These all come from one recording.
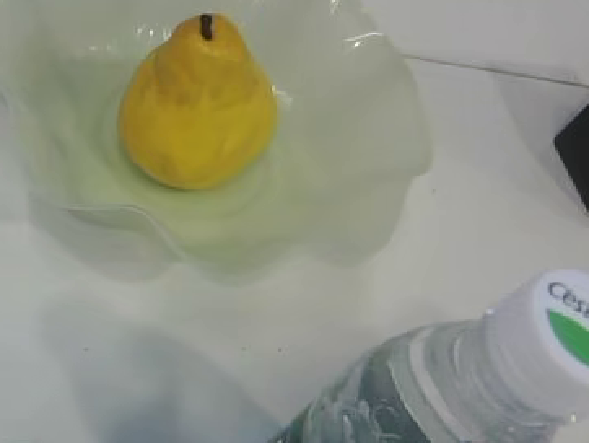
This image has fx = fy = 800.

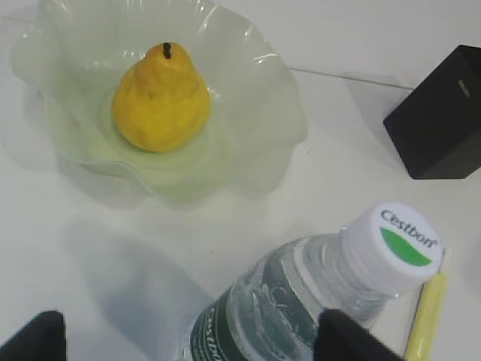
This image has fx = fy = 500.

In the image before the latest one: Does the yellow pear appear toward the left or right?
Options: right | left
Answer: left
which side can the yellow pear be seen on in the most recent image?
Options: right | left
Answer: left
